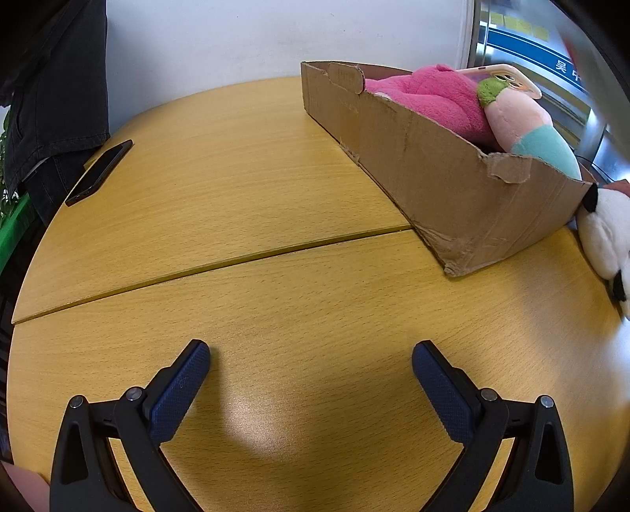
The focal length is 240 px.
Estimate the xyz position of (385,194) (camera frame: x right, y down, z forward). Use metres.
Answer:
(0.060, -0.063, 0.186)

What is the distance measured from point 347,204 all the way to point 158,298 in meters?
0.149

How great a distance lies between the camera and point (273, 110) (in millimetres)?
335

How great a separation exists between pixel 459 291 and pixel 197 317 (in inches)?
6.22

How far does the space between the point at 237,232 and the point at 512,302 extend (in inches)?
7.95

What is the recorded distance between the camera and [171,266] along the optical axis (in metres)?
0.143

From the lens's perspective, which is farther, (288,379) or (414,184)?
(414,184)

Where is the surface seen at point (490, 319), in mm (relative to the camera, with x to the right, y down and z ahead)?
(113, 30, 121)

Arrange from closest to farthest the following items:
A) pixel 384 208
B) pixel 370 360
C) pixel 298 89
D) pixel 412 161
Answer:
pixel 370 360 → pixel 412 161 → pixel 384 208 → pixel 298 89

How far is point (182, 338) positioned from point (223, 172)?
161mm

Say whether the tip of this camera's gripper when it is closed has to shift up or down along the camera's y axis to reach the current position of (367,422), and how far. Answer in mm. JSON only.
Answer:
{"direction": "down", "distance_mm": 33}

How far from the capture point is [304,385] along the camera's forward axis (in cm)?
10.4

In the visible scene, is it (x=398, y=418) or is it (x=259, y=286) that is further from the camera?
(x=259, y=286)

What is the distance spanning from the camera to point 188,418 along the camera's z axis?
91mm

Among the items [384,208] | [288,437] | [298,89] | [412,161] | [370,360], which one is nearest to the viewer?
[288,437]

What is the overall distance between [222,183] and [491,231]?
0.680 feet

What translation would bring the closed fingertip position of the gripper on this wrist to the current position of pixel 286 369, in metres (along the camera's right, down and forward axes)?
(-0.012, 0.012, -0.022)

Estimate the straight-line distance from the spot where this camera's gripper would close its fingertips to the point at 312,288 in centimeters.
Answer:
2.6

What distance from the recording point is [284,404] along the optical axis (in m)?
0.098

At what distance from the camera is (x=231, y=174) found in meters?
0.205

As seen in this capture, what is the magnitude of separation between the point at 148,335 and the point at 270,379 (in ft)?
0.255

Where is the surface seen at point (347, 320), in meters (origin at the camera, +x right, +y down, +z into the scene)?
(0.019, 0.025, 0.123)

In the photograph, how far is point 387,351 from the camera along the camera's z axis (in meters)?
0.113

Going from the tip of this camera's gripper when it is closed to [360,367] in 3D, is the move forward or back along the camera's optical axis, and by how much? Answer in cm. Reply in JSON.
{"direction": "back", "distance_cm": 2.2}

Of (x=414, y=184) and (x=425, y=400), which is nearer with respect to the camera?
(x=425, y=400)

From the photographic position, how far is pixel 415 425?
0.089 metres

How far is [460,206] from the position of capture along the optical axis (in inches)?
4.26
